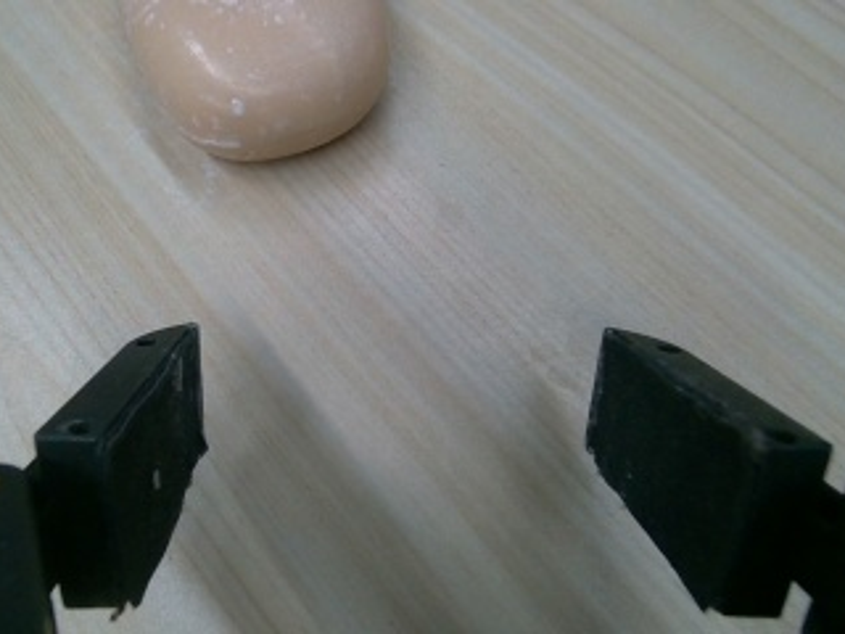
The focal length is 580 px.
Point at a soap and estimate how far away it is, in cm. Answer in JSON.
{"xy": [265, 70], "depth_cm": 11.8}
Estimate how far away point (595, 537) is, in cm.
11.0
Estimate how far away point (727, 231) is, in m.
0.127
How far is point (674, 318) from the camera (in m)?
0.122
